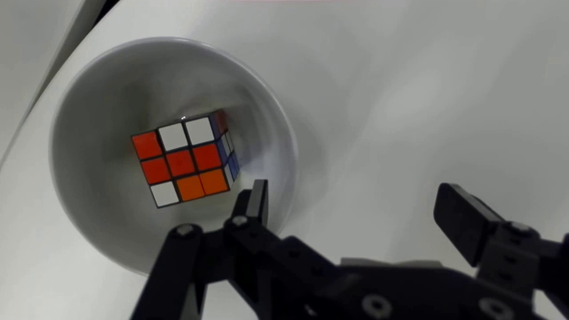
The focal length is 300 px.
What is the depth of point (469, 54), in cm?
24.5
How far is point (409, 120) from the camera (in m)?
0.259
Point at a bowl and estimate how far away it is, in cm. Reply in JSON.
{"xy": [158, 80], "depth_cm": 22.8}
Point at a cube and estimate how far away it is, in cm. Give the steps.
Location: (186, 156)
Opposite edges: (176, 121), (198, 198)
Span in pixels = √((198 − 176)² + (198 − 121)²) = 80 px
Physical span ≈ 5.4 cm
Distance = focal length × physical span ÷ span in pixels = 300 × 5.4 ÷ 80 = 20.2 cm
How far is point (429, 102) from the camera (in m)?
0.255
